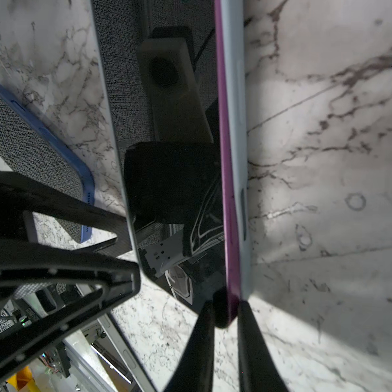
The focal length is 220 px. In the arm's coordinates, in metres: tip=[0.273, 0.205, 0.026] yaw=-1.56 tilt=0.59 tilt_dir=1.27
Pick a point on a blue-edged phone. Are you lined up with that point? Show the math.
Blue-edged phone: at (34, 146)
Going straight down, the gripper lands at: (225, 313)
Gap right in the image ≈ -0.175 m
Gap up in the image ≈ 0.055 m
Image right, in the arm's axes = (cos(yaw), sin(yaw)) = (cos(-1.56), sin(-1.56)) = (0.011, -1.000)
Image up, in the arm's axes = (-sin(yaw), cos(yaw)) = (1.000, 0.011)
Move = gap right × image right + gap up × image up = -0.175 × (0.011, -1.000) + 0.055 × (1.000, 0.011) = (0.053, 0.176) m
Goal = tip + move = (0.273, 0.205) + (0.053, 0.176) = (0.326, 0.381) m
Distance to move = √(0.053² + 0.176²) = 0.184 m
Lined up (within 0.02 m)? 0.184 ≥ 0.02, so no
